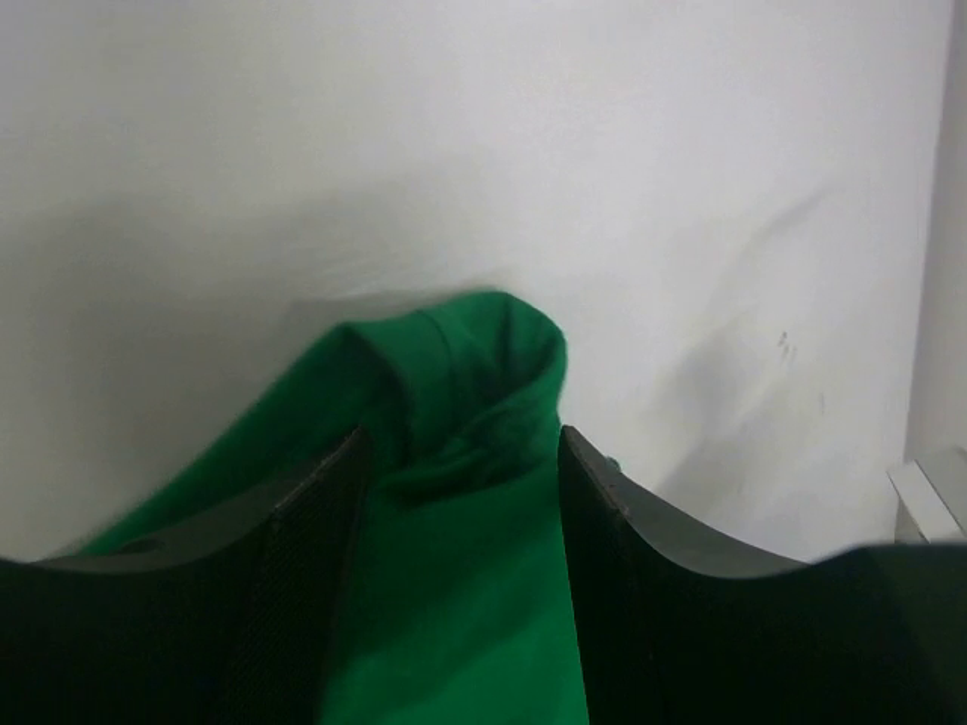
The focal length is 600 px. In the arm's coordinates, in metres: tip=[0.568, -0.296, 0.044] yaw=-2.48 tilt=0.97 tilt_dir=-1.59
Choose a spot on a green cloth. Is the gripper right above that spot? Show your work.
Green cloth: pixel (458, 623)
Where the gripper would land: (430, 424)
Offset right in the picture ~ 0.003 m
Offset up in the picture ~ -0.055 m
Picture right, in the arm's axes = (cos(yaw), sin(yaw)) = (cos(-2.48), sin(-2.48)) = (-0.789, -0.614)
Picture up, in the arm's axes = (-sin(yaw), cos(yaw)) = (0.614, -0.789)
Move = offset right * picture right + offset up * picture up = 0.003 * (-0.789, -0.614) + (-0.055) * (0.614, -0.789) = (-0.036, 0.042) m
New position = tip + move = (0.568, -0.296) + (-0.036, 0.042) = (0.532, -0.254) m
Length of the move = sqrt((-0.036)**2 + 0.042**2) = 0.055 m
Lined up (within 0.02 m)? 0.055 >= 0.02, so no
